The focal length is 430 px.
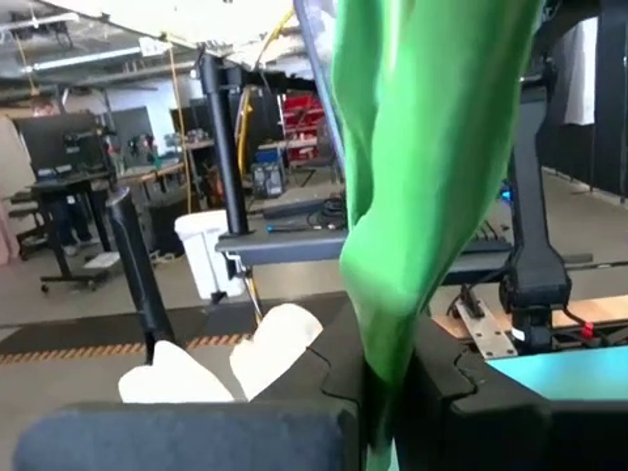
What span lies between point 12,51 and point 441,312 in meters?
5.650

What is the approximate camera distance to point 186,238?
3.004m

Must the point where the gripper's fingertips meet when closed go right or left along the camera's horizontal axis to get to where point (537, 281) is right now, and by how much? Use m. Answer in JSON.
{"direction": "right", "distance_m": 0.287}

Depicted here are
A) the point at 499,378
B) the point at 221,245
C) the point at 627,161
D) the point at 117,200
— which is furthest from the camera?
the point at 627,161

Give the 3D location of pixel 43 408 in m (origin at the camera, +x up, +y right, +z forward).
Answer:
(-0.883, -1.372, 2.201)

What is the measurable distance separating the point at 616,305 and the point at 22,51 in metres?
5.781

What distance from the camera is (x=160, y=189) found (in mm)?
4330

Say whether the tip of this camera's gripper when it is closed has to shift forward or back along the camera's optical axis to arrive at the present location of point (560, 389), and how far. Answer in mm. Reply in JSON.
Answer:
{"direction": "forward", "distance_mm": 417}

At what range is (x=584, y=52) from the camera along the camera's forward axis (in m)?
4.031

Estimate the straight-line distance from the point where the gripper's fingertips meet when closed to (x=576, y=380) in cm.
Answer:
56.1

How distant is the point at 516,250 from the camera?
1.888 feet

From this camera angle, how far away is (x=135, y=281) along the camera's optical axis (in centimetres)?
222.4

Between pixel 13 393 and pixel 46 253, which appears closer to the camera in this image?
pixel 13 393

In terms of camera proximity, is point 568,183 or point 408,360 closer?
point 408,360

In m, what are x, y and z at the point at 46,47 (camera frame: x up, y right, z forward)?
(2.038, -2.898, 4.732)

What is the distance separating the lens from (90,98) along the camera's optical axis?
4.715 metres

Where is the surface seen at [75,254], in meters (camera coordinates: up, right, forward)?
(-0.184, -2.297, 4.186)

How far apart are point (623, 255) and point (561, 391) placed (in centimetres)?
286.1

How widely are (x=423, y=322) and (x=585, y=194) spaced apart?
484.9 centimetres

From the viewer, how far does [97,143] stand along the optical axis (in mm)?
3641

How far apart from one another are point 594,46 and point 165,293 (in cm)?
446.8

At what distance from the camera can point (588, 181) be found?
13.837 ft

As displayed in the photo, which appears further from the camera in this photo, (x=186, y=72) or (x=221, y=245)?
(x=186, y=72)

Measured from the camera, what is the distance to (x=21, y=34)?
4.674m

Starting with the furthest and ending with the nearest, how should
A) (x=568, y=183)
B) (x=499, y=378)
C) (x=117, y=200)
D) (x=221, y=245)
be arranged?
(x=568, y=183), (x=117, y=200), (x=221, y=245), (x=499, y=378)

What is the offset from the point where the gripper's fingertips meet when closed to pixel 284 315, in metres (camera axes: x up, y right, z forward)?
(-0.007, -0.026, 0.035)

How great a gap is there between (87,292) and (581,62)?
510.8cm
